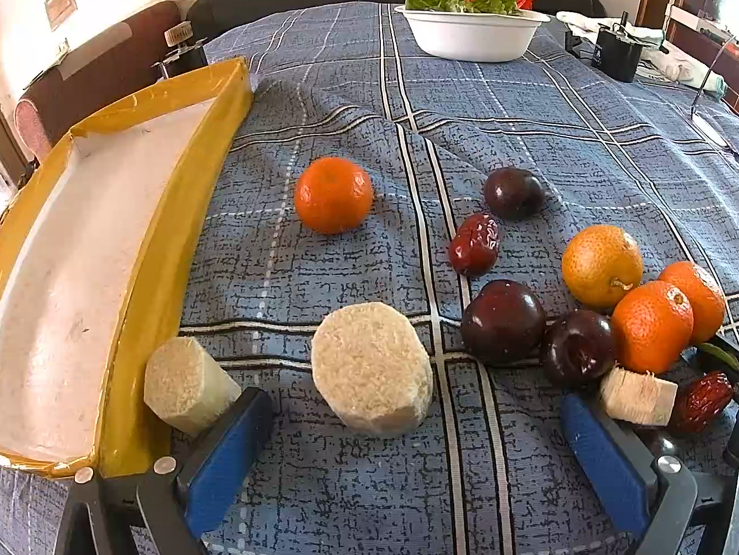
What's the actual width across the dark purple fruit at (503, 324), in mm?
26 millimetres.
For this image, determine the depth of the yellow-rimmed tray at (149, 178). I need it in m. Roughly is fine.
0.18 metres.
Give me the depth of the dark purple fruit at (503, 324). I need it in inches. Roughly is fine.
4 inches.
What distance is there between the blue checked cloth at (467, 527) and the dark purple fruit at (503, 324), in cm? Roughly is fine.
7 centimetres.
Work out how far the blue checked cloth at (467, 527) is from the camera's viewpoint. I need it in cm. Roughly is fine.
9 centimetres.
